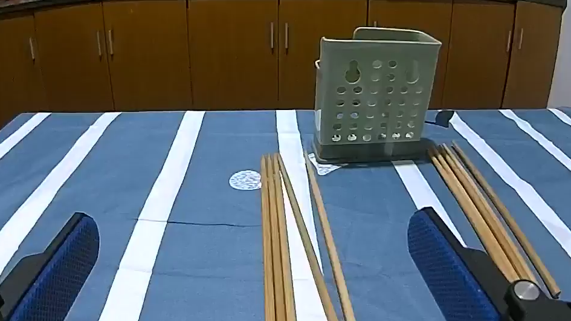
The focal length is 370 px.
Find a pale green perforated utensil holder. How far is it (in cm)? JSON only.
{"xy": [374, 78], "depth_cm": 38.2}
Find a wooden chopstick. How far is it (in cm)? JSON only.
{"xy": [313, 182], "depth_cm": 37.9}
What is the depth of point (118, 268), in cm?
26.5
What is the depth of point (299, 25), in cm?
153.7
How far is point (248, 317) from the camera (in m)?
0.227
